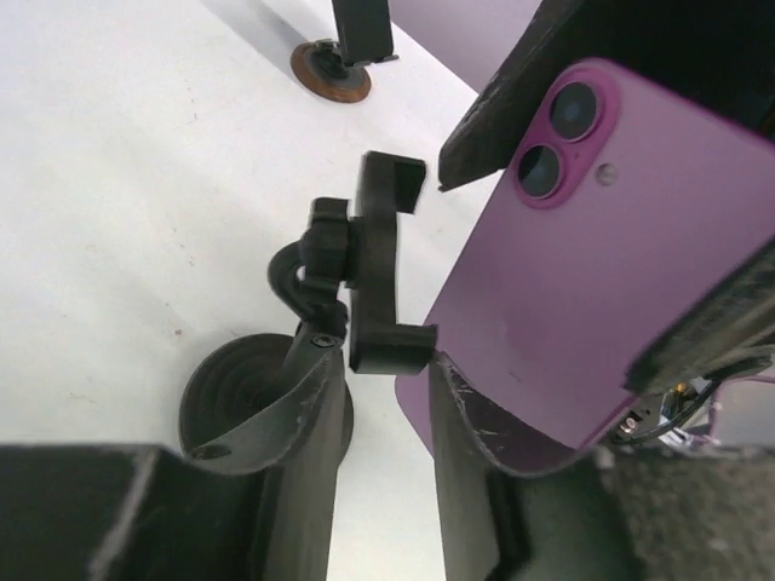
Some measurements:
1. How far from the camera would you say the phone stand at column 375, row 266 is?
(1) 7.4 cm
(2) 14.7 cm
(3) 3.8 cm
2
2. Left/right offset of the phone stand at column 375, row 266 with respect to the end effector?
left 0.3 cm
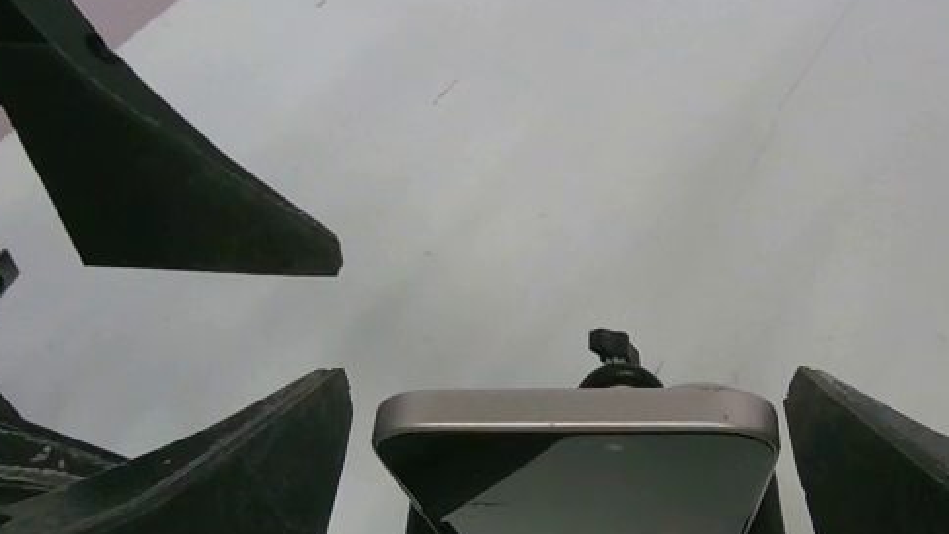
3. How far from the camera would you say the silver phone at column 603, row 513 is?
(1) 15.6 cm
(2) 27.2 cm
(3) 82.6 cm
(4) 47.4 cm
1
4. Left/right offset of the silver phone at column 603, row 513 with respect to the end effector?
right 0.8 cm
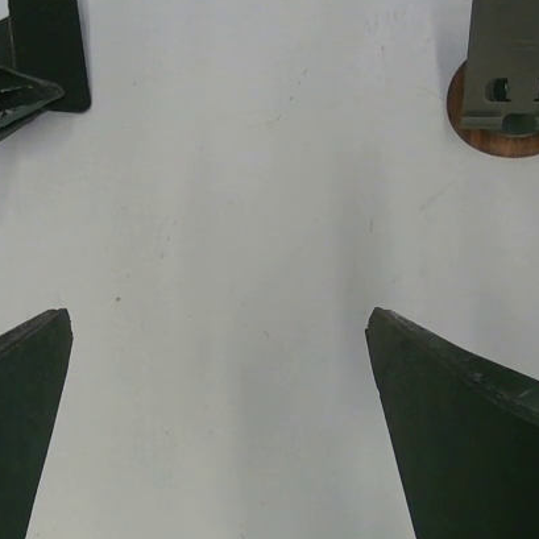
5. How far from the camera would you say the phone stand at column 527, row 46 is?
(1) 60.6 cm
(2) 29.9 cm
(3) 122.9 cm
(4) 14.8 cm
2
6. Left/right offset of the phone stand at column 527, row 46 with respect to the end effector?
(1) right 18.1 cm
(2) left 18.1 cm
1
